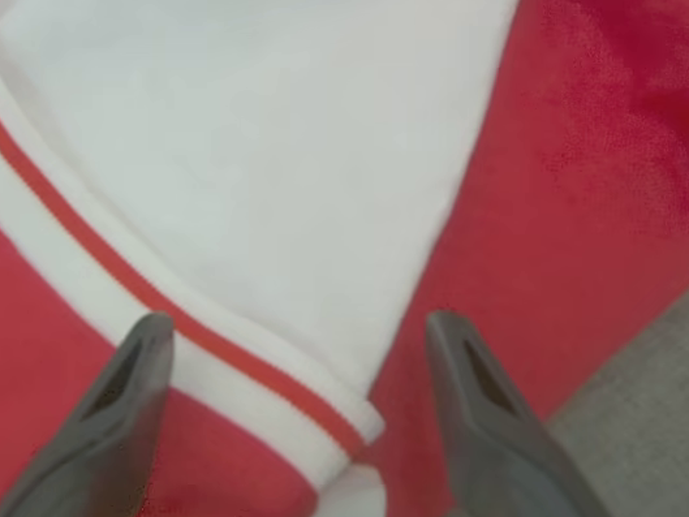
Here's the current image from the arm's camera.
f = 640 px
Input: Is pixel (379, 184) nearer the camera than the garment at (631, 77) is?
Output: Yes
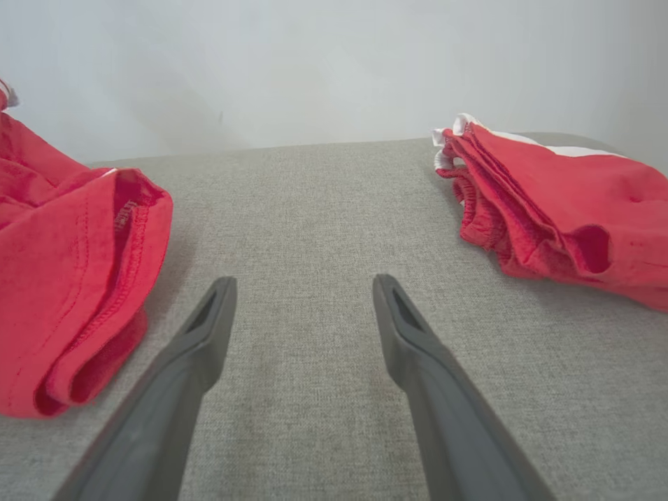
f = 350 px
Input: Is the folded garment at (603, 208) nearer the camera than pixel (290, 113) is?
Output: Yes
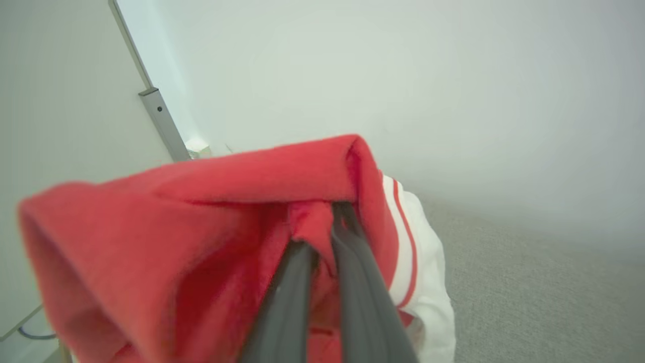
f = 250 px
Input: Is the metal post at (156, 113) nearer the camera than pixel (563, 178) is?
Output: No
